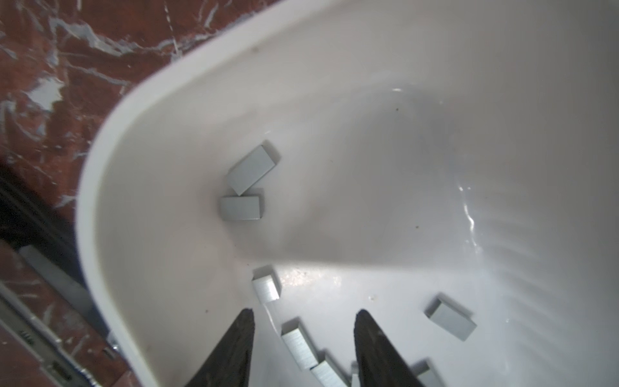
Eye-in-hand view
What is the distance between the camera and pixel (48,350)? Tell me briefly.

I'd say 5.8 inches.

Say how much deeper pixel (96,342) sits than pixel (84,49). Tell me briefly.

Pixel (96,342) sits 1.1 inches further back.

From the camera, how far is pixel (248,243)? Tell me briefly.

Roughly 5.1 inches.

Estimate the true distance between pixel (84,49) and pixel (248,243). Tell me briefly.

Around 5.2 inches.

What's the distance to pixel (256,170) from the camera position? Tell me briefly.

4.7 inches.

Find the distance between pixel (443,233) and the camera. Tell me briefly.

The camera is 4.9 inches from pixel (443,233).

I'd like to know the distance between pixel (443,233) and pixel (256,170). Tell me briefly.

Roughly 4.4 inches.

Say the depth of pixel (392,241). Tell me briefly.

Around 5.0 inches.

